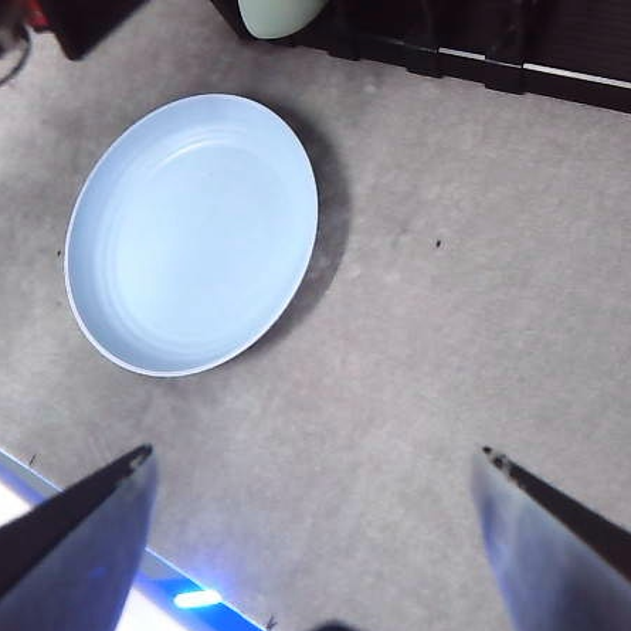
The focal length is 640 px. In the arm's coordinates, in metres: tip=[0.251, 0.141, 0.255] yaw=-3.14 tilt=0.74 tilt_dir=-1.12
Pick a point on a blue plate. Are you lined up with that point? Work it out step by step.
Blue plate: pixel (190, 240)
Spot straight below the gripper: (480, 502)
Offset right in the image ≈ -0.193 m
Offset up in the image ≈ 0.180 m
Image right, in the arm's axes = (cos(yaw), sin(yaw)) = (cos(-3.14), sin(-3.14)) = (-1.000, -0.002)
Image up, in the arm's axes = (-sin(yaw), cos(yaw)) = (0.002, -1.000)
Move = offset right × image right + offset up × image up = -0.193 × (-1.000, -0.002) + 0.180 × (0.002, -1.000) = (0.193, -0.180) m
Goal = tip + move = (0.251, 0.141) + (0.193, -0.180) = (0.444, -0.039) m
Length of the move = √(0.193² + (-0.180)²) = 0.264 m
Lined up (within 0.02 m)? 0.264 ≥ 0.02, so no
